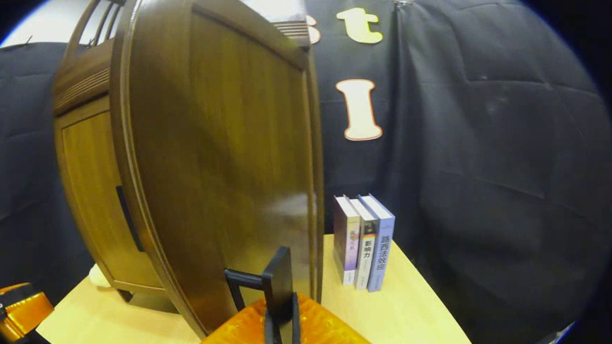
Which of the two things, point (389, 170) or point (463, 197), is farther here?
point (389, 170)

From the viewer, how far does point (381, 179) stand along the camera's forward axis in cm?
94.2

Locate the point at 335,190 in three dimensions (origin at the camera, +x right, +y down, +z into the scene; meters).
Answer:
(0.125, 0.087, 0.948)

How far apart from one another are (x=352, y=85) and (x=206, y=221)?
91.1 centimetres

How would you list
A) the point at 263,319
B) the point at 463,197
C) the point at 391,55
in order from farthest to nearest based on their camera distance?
the point at 391,55, the point at 463,197, the point at 263,319

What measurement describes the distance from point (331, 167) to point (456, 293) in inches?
29.14

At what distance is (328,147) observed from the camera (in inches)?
36.04

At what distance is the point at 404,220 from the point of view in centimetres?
88.7

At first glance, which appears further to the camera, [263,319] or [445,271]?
[445,271]

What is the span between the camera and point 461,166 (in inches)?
24.25

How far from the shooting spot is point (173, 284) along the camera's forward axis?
0.079 m

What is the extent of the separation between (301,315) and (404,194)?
35.97 inches

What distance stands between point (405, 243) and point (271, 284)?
92.7 cm

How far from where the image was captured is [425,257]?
0.729m

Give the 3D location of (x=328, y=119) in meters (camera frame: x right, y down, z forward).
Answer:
(0.093, -0.242, 0.897)

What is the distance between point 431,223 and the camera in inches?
28.85

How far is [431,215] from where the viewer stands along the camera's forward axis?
0.736 meters

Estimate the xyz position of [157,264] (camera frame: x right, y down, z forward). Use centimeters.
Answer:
(-6.4, 4.5, 7.5)

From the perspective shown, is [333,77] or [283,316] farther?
[333,77]

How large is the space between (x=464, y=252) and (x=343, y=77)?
0.857m

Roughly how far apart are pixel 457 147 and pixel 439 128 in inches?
4.64

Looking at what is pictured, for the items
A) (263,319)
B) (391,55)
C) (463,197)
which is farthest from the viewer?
(391,55)

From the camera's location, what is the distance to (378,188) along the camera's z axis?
0.949m
